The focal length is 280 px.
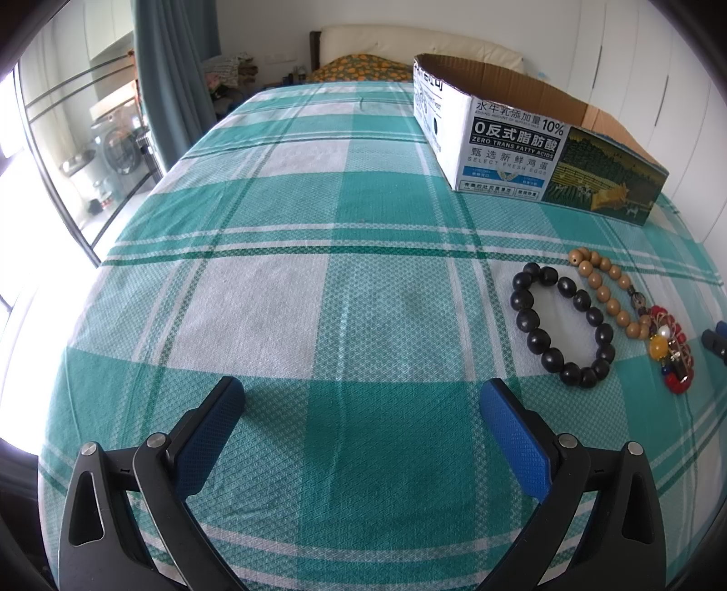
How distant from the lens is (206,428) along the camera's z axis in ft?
0.249

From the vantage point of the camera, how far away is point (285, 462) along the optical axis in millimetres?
94

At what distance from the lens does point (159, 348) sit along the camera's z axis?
0.398ft

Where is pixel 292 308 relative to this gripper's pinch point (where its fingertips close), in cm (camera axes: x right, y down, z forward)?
(-3.4, -3.1, 0.7)

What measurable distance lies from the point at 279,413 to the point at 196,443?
0.042 metres

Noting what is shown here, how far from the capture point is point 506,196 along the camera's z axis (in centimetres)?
20.1

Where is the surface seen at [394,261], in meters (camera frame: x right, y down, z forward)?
(0.019, -0.022, 0.156)

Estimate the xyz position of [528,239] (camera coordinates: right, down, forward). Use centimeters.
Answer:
(11.9, -4.4, 17.2)

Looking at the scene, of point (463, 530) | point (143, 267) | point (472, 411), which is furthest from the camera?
point (143, 267)

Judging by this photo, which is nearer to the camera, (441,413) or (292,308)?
(441,413)

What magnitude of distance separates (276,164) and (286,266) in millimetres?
135

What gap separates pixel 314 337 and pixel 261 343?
0.084 feet

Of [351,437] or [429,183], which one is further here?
[429,183]

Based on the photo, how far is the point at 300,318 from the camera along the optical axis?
134 mm

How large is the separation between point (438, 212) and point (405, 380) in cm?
12.3

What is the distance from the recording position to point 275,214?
184 millimetres

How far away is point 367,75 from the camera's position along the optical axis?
143.3 cm

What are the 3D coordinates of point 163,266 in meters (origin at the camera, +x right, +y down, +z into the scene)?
(-0.135, -0.024, 0.157)

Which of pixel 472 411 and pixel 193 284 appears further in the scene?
pixel 193 284

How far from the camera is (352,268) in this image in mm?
152

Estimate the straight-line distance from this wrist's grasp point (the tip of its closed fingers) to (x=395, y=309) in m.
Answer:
0.036

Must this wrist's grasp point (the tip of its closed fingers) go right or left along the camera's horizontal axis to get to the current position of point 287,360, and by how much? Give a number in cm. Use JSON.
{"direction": "left", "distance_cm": 3.2}

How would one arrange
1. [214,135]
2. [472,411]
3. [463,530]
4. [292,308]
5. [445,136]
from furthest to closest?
[214,135]
[445,136]
[292,308]
[472,411]
[463,530]

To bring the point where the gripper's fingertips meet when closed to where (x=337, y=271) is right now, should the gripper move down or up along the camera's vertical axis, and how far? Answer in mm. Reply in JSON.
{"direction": "up", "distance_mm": 51}

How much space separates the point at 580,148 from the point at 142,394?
13.32 inches

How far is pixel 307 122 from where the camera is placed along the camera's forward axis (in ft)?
0.997

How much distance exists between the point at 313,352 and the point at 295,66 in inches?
100.75
